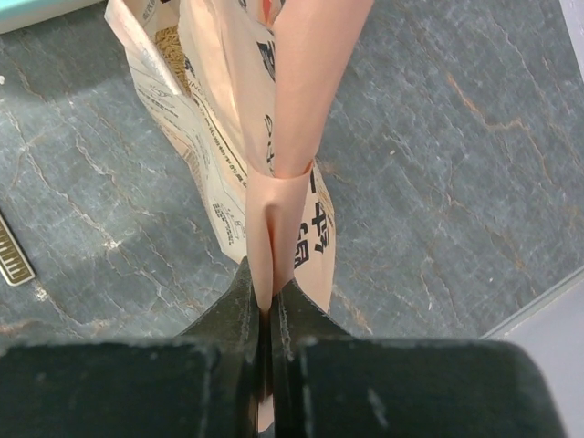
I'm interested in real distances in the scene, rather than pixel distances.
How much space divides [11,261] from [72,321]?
0.240ft

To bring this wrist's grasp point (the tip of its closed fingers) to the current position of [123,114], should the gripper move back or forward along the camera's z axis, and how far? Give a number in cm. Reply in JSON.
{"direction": "forward", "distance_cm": 18.7}

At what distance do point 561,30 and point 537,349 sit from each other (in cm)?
37.1

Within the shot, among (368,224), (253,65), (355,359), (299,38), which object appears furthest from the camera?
(368,224)

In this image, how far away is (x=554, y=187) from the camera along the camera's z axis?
484 millimetres

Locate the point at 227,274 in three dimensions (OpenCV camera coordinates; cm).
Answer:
(-6.3, 5.4, 37.9)

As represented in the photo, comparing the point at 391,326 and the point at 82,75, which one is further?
the point at 391,326

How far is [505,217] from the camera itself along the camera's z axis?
46.8 cm

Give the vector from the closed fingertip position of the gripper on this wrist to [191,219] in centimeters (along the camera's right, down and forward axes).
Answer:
(-8.4, -1.7, 21.4)

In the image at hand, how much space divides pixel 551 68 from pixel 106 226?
20.12 inches

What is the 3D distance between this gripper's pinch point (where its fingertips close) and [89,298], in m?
0.266

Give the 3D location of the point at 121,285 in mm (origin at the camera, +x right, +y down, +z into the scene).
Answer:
(-156, 61, 351)

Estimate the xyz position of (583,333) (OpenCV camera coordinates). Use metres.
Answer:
(0.343, 0.135, 0.478)

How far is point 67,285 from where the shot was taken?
0.337m

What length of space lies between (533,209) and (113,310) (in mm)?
476

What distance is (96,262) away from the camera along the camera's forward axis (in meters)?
0.342

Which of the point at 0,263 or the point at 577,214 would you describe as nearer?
the point at 0,263

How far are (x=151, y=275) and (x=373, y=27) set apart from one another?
0.324 metres

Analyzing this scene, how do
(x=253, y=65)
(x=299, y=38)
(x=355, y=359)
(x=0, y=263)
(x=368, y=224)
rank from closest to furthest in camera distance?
(x=355, y=359)
(x=299, y=38)
(x=253, y=65)
(x=0, y=263)
(x=368, y=224)

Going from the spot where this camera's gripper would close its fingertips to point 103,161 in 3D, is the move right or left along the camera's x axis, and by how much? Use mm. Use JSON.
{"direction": "left", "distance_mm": 155}

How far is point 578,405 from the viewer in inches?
15.94

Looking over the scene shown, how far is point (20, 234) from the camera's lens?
322 mm

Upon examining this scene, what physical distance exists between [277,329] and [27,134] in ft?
1.094

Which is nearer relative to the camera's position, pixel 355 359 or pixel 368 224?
pixel 355 359

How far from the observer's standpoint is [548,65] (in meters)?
0.462

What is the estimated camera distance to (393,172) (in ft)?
1.374

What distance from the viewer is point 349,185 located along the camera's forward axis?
0.406 m
